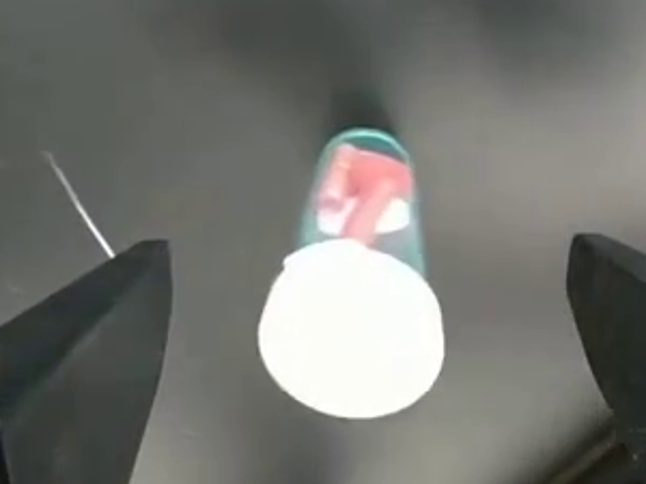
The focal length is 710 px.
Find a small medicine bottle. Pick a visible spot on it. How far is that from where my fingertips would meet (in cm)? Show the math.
Where the fingertips would meet: pixel (387, 275), depth ≈ 10.9 cm
Small medicine bottle: pixel (356, 289), depth ≈ 10.5 cm
Ahead = object depth - fingertip depth = 10.5 - 10.9 = -0.4 cm
Right of the fingertips ≈ -0.5 cm
Down from the fingertips ≈ 0.1 cm
Distance = √(ahead² + right² + down²) = √((-0.4)² + (-0.5)² + 0.1²) = 0.6 cm
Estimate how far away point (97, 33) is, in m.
0.161
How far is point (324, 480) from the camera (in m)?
0.208
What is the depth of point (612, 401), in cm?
9.6
